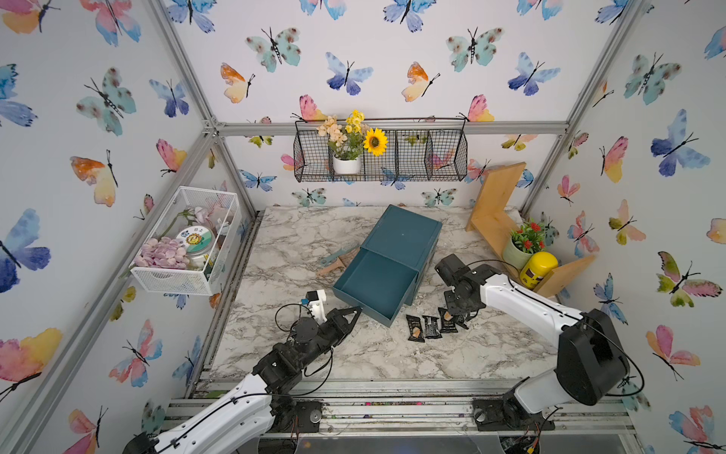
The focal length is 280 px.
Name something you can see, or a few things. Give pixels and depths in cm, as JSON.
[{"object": "round green tin", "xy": [198, 240], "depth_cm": 66.6}, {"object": "white flower pot with sunflower", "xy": [352, 136], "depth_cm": 87.5}, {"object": "yellow canister", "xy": [540, 264], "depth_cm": 84.2}]
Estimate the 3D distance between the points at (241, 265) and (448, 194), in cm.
88.3
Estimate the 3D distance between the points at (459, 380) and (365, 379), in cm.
27.1
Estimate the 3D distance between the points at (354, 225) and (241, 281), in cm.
47.8
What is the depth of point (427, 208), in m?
1.244
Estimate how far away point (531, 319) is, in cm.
51.7
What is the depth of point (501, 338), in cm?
88.9
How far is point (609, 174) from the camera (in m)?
0.818
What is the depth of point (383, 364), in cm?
84.1
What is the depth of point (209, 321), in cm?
97.2
